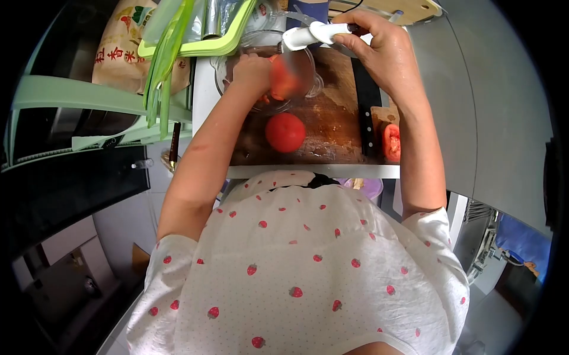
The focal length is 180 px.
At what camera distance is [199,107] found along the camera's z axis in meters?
0.403

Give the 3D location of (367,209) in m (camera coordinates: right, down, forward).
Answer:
(0.114, 0.032, 0.218)

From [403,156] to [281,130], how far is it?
8.78 inches

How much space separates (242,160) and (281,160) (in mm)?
92

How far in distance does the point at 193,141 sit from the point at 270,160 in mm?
217

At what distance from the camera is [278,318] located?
11.0 cm

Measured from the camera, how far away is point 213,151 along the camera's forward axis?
221mm

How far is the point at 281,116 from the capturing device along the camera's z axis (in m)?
0.340

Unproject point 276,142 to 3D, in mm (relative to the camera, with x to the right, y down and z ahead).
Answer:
(-7, -82, 349)

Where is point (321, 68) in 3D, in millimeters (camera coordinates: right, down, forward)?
(98, -275, 361)

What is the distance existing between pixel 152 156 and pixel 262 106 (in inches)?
50.33

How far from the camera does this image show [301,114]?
0.388 meters

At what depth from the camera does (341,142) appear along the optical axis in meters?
0.400

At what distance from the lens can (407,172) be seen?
0.696 feet

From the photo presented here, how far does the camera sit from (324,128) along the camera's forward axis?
396mm

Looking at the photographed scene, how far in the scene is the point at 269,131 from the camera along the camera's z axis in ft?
1.147
